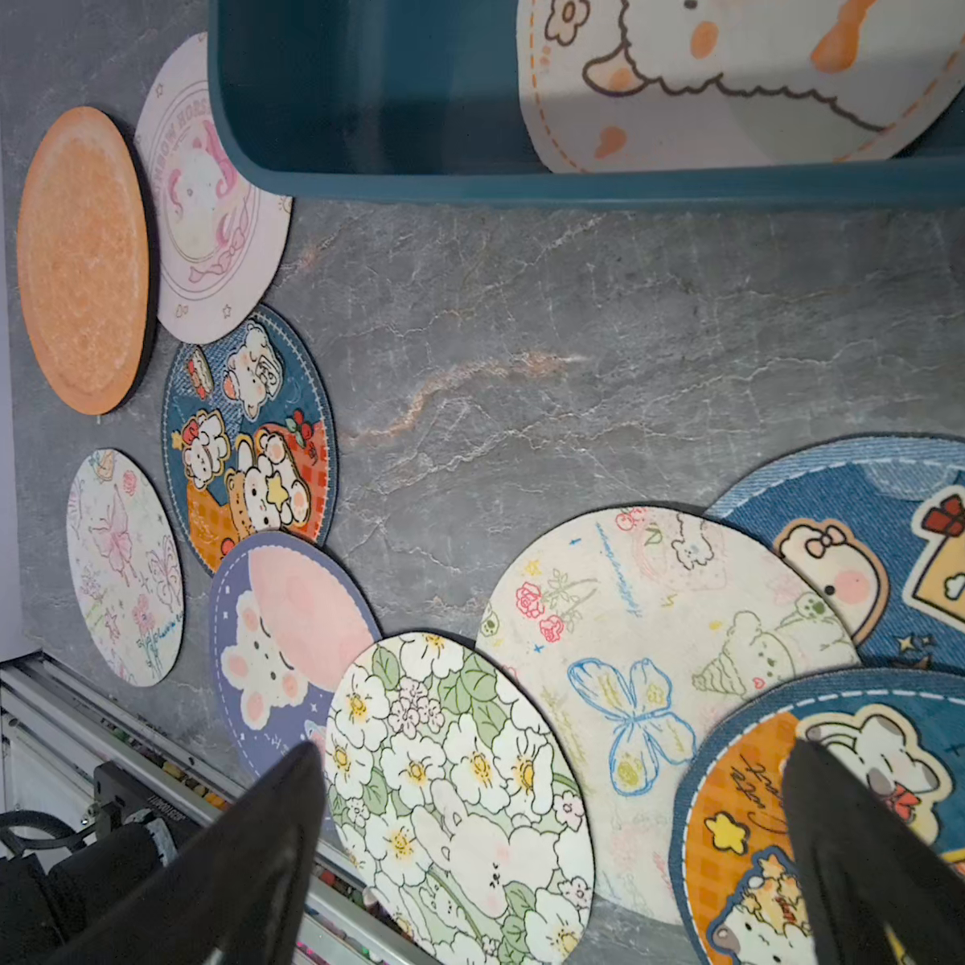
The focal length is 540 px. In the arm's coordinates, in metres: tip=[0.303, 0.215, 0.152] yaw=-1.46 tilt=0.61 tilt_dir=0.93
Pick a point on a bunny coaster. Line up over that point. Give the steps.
Bunny coaster: pixel (647, 618)
Where the gripper would land: (707, 591)
Error right in the image ~ -0.026 m
Error up in the image ~ -0.013 m
Image right, in the arm's axes = (cos(yaw), sin(yaw)) = (cos(-1.46), sin(-1.46)) = (0.111, -0.994)
Image up, in the arm's axes = (-sin(yaw), cos(yaw)) = (0.994, 0.111)
Move = error right * image right + error up * image up = -0.026 * (0.111, -0.994) + (-0.013) * (0.994, 0.111) = (-0.016, 0.024) m
Goal = tip + move = (0.303, 0.215) + (-0.016, 0.024) = (0.287, 0.239) m
Length of the move = sqrt((-0.016)**2 + 0.024**2) = 0.029 m
Lined up before the move (within 0.02 m)? 0.029 >= 0.02, so no
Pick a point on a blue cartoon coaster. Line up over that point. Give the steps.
Blue cartoon coaster: pixel (251, 453)
Where the gripper would land: (707, 591)
Error right in the image ~ -0.287 m
Error up in the image ~ 0.048 m
Image right, in the arm's axes = (cos(yaw), sin(yaw)) = (cos(-1.46), sin(-1.46)) = (0.111, -0.994)
Image up, in the arm's axes = (-sin(yaw), cos(yaw)) = (0.994, 0.111)
Move = error right * image right + error up * image up = -0.287 * (0.111, -0.994) + 0.048 * (0.994, 0.111) = (0.016, 0.291) m
Goal = tip + move = (0.303, 0.215) + (0.016, 0.291) = (0.319, 0.506) m
Length of the move = sqrt(0.016**2 + 0.291**2) = 0.291 m
Lined up before the move (within 0.02 m)? 0.291 >= 0.02, so no
